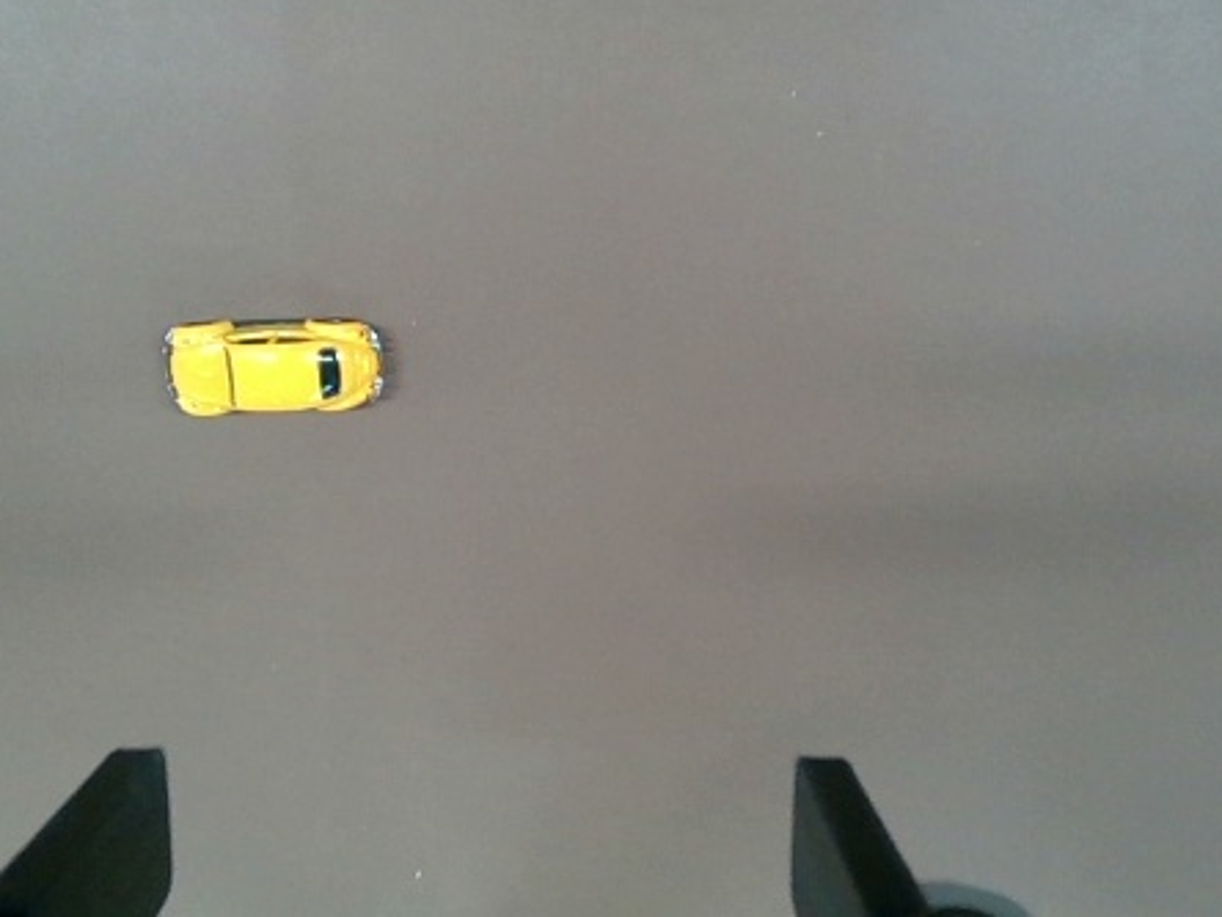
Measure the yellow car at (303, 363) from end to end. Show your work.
True size: about 10.5 cm
Edge pixels: (170, 369), (381, 360)
Apparent size = sqrt((381 - 170)^2 + (369 - 360)^2) = 211 px
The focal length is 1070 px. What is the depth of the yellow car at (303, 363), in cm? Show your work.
Depth = focal length * true size / apparent size = 1070 * 10.5 / 211 = 53.2 cm
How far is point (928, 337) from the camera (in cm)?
54.2
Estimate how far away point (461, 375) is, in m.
0.553
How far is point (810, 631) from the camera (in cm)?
58.3
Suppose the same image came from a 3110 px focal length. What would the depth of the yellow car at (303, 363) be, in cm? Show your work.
Depth = focal length * true size / apparent size = 3110 * 10.5 / 211 = 154.8 cm
